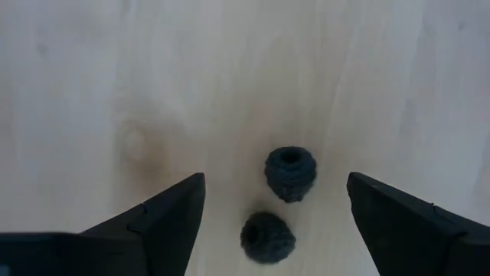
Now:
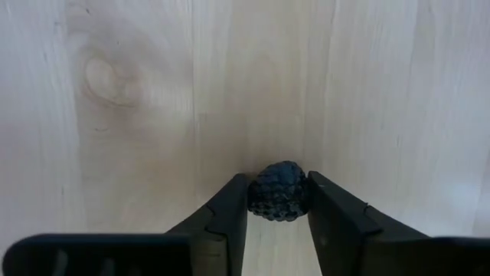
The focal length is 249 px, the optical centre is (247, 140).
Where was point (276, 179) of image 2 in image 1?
moved
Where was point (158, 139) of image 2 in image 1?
hidden
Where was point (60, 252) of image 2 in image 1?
on the gripper
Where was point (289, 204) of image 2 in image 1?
on the gripper
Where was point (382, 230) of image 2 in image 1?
on the gripper
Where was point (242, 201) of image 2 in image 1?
on the gripper
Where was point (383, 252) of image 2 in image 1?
on the gripper
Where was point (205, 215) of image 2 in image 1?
on the gripper
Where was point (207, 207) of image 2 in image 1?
on the gripper
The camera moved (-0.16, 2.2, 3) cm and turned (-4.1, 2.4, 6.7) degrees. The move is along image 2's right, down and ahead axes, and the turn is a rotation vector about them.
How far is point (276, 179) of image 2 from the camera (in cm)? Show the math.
Same point in image 1: it moved, so can't triangulate
Depth by eye ≈ 9.0 cm
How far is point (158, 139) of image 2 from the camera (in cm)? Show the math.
Same point in image 1: hidden, so can't triangulate
Depth by eye ≈ 9.4 cm
